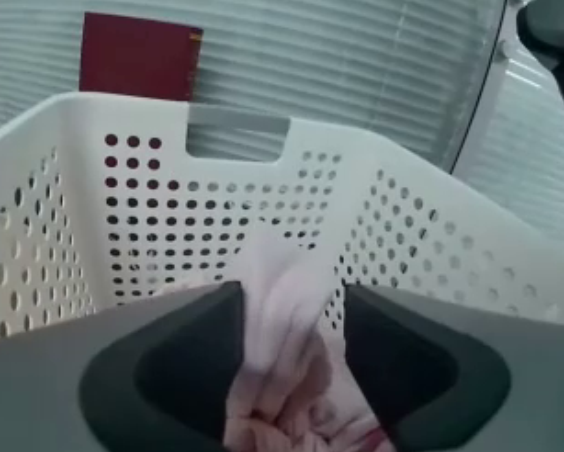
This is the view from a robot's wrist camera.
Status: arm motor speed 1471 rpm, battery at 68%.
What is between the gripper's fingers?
A piece of pale pink fabric
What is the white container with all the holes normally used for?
It is normally used for holding or carrying laundry.
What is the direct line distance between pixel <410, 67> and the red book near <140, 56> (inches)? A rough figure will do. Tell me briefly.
Looks like 16 inches.
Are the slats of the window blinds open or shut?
The slats of the blinds look shut.
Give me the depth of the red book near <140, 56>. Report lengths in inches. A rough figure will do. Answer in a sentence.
The depth is 12 inches.
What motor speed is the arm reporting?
1471 rpm
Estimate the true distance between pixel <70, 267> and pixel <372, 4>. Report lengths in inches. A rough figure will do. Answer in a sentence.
They're about 19 inches apart.
